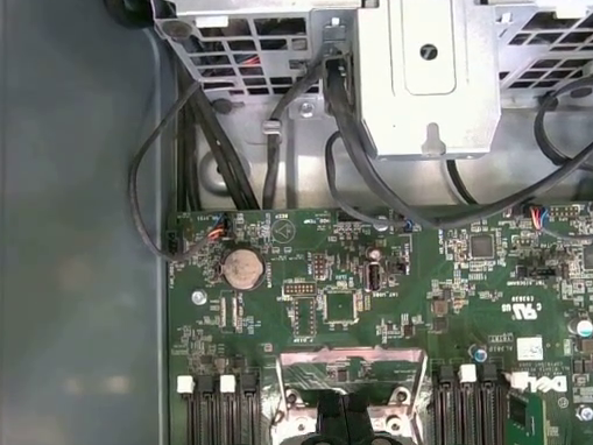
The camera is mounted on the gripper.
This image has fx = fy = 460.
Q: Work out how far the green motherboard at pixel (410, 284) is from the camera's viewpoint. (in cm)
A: Approximately 23.4 cm.
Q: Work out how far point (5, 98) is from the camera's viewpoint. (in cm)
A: Approximately 11.6 cm.
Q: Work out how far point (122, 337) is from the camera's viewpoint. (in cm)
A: Approximately 19.2 cm.
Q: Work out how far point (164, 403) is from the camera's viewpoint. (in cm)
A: Approximately 23.3 cm.
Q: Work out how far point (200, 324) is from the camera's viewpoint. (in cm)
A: Approximately 23.8 cm.
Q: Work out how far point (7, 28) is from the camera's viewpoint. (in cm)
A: Approximately 11.7 cm.
